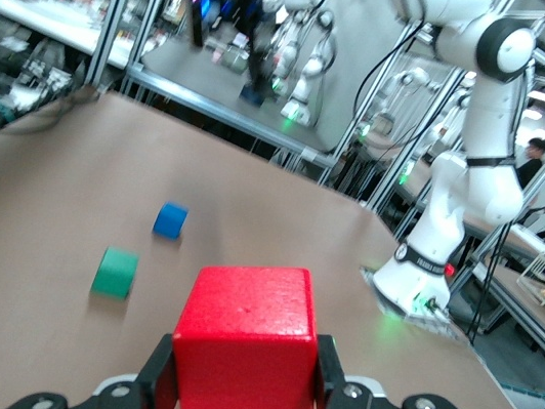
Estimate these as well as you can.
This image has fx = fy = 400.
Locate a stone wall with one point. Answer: no stone wall visible
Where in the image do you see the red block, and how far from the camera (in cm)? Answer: (244, 360), 13.2 cm
